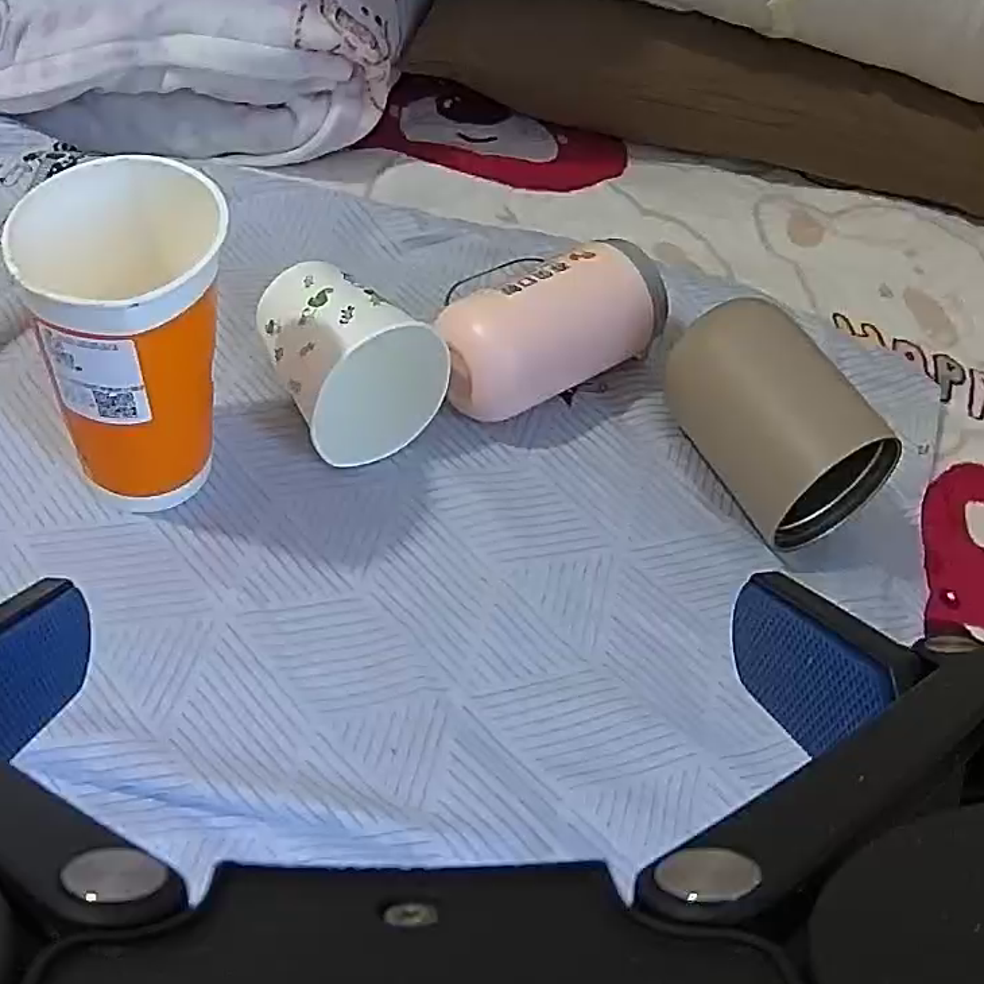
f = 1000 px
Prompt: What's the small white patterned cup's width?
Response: About 0.068 m.

